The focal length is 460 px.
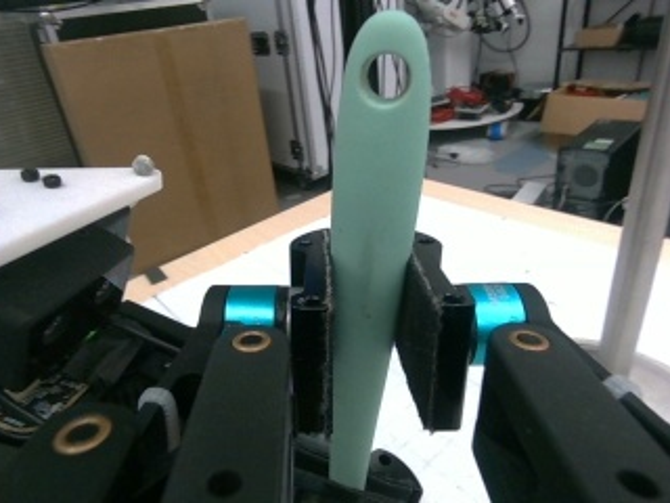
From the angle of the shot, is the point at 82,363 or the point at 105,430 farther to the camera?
the point at 82,363

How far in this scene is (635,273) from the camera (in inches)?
9.96

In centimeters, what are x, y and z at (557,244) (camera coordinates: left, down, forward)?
(-24.4, -0.8, 50.9)

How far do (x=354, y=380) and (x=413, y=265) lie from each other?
0.097 ft

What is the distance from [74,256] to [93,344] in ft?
0.108

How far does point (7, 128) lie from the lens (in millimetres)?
2085

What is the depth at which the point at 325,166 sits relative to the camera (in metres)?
2.270

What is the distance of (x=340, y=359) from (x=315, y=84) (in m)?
2.124

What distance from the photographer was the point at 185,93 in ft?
5.836

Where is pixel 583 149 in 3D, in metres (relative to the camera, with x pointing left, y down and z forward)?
(-0.856, -0.352, 1.606)

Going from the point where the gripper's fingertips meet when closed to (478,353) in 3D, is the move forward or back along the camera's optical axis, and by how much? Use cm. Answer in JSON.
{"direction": "back", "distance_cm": 3.4}

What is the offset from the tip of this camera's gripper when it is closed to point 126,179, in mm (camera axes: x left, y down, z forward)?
(61, -26, 9)

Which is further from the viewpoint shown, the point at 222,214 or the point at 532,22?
the point at 532,22

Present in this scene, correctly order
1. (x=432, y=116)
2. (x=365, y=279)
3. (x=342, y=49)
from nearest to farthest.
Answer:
(x=365, y=279)
(x=342, y=49)
(x=432, y=116)

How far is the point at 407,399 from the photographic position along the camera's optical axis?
343mm

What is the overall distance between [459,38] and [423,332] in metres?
3.293

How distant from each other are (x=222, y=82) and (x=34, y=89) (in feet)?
3.347

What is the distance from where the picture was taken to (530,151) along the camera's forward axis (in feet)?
8.810

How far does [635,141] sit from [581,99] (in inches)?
36.45

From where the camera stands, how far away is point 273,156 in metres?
2.475

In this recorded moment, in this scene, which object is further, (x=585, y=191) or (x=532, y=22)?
(x=532, y=22)

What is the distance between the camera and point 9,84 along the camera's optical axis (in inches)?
80.50

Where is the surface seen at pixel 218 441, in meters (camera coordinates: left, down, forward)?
(0.012, 0.020, 0.048)

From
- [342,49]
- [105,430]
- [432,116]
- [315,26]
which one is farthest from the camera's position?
[432,116]

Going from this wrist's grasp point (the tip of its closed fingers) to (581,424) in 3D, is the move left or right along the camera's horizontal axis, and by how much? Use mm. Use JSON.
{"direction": "right", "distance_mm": 24}

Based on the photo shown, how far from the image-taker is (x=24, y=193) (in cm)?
10.7

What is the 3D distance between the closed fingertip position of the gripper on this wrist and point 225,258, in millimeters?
485
